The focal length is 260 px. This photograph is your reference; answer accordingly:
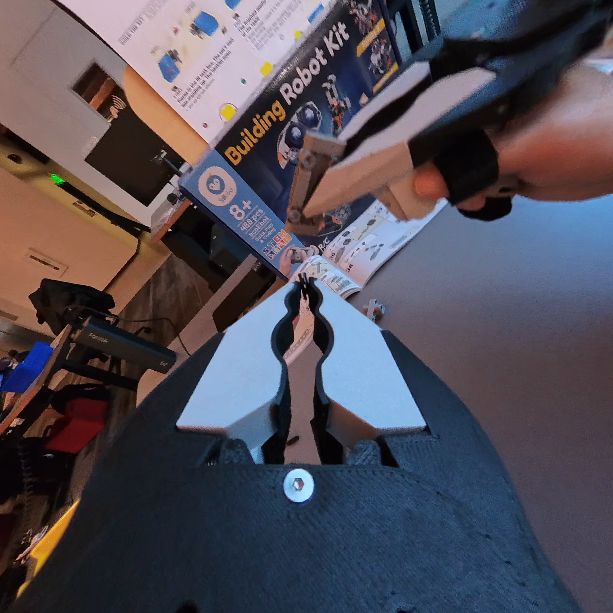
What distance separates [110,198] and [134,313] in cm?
166.0

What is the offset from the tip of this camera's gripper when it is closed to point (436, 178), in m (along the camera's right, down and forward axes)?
(0.069, -0.053, -0.017)

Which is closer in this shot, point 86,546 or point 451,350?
point 86,546

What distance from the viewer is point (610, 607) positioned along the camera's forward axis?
13.5 cm

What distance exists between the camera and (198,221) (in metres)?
1.537

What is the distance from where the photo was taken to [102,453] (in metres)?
2.121

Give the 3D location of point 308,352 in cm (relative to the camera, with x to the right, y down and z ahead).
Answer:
(0.3, 6.4, 35.5)

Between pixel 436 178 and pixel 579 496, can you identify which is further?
pixel 579 496

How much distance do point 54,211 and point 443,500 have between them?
7.195 meters

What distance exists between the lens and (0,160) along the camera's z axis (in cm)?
454.7

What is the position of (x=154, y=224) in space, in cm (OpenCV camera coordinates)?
(-100.6, -54.3, 169.8)

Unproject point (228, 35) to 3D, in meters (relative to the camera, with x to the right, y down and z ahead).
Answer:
(-0.110, -0.381, 0.362)

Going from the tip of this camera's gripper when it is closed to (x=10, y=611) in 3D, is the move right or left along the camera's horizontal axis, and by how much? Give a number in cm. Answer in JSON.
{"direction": "left", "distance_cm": 4.5}

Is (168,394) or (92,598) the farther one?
(168,394)

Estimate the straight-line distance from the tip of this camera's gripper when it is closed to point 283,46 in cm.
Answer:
44.0

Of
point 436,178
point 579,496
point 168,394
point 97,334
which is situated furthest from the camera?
point 97,334

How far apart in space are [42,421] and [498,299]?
4.019 meters

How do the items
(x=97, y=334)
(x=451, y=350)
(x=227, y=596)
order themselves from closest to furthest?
(x=227, y=596), (x=451, y=350), (x=97, y=334)

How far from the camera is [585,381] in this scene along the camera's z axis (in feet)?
0.596

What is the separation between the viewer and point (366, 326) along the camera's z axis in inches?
3.89

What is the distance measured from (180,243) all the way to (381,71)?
4.835 feet

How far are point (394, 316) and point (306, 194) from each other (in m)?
0.197

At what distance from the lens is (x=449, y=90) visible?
0.118m

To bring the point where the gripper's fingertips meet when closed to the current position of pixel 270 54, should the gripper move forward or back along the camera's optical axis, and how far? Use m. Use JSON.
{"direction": "forward", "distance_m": 0.228}

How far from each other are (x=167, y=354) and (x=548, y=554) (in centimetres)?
61.5

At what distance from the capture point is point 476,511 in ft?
0.163

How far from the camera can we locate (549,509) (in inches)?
6.41
